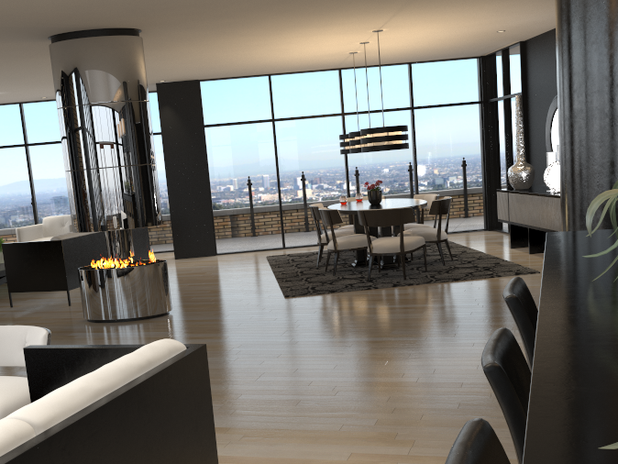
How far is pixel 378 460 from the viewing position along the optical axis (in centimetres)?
372

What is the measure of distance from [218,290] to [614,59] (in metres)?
6.16

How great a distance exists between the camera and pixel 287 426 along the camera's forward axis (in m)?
4.30

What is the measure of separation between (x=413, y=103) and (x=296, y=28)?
15.7 feet

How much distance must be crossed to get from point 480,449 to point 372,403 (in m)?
3.37

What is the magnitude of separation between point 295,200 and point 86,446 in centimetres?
1081

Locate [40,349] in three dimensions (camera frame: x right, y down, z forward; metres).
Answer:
(-1.10, 0.48, 3.25)

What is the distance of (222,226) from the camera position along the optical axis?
12.9 meters

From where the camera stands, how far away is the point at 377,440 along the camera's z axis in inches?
157

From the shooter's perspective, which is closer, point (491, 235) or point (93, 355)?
point (93, 355)

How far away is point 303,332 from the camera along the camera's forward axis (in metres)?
6.65

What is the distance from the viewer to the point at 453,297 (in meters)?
7.68

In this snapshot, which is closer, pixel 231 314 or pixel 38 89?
pixel 231 314

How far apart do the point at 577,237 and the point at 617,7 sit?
1456mm

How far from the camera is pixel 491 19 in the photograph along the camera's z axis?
924 centimetres

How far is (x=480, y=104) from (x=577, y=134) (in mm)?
9410

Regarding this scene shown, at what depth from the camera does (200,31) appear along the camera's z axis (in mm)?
8179

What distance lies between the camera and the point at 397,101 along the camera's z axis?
13010 millimetres

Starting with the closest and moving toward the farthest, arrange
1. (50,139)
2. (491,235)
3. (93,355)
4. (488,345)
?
(488,345), (93,355), (491,235), (50,139)

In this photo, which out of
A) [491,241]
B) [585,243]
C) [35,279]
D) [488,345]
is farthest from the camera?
[491,241]

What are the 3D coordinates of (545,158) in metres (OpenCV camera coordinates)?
(3.14, -0.97, 11.02)

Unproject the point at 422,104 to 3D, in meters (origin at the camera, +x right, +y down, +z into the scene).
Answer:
(1.78, -1.99, 13.04)

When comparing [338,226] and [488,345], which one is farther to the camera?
[338,226]
